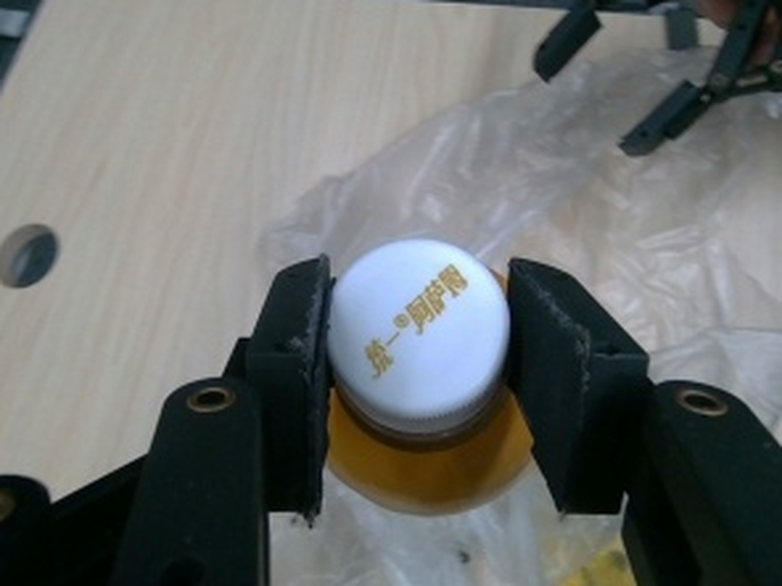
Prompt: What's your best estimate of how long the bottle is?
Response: 5.0 cm

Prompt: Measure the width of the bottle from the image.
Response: 2.6 cm

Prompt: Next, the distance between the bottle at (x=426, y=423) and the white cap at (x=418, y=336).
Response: 1.4 cm

